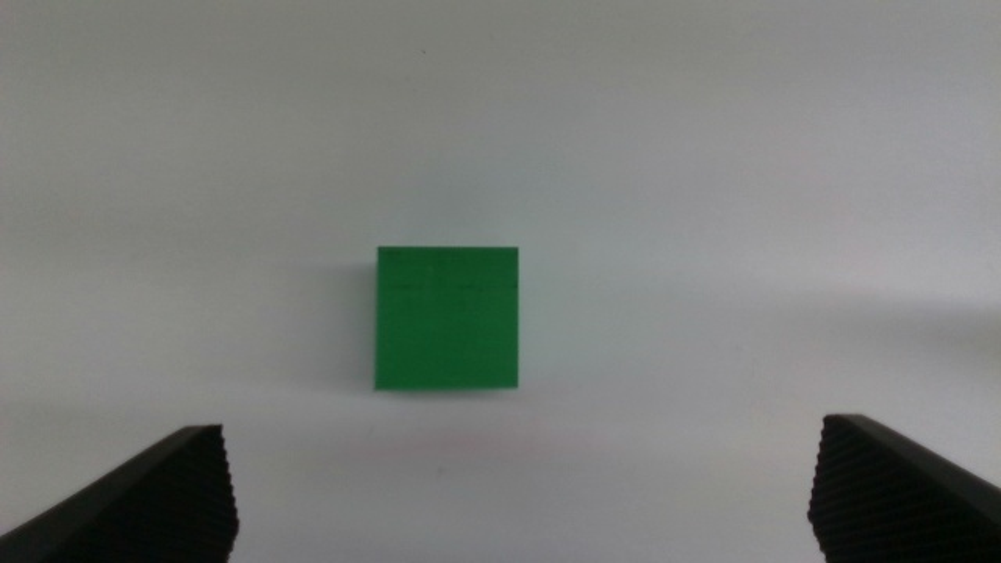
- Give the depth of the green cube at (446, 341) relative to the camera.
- ~24.7 cm
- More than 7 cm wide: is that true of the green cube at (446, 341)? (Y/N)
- N
